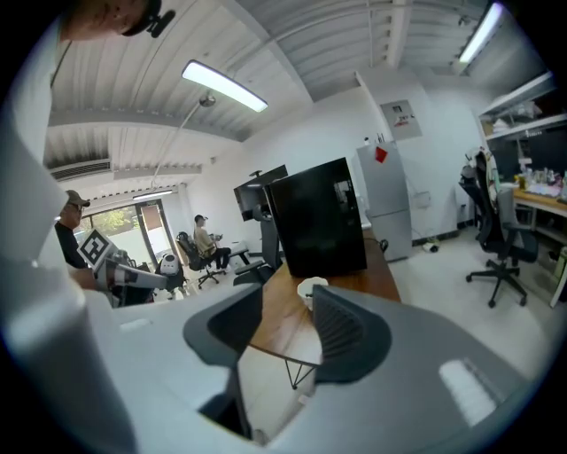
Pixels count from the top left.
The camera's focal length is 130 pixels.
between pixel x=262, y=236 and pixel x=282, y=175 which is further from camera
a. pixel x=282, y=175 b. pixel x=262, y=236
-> a.
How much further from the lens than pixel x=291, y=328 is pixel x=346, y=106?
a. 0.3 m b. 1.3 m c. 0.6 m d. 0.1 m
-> b.
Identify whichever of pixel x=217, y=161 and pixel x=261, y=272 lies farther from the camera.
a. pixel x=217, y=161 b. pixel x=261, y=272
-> a.
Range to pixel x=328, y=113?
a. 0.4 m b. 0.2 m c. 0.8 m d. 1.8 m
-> d.
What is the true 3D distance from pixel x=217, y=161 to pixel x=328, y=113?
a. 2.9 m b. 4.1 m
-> a.
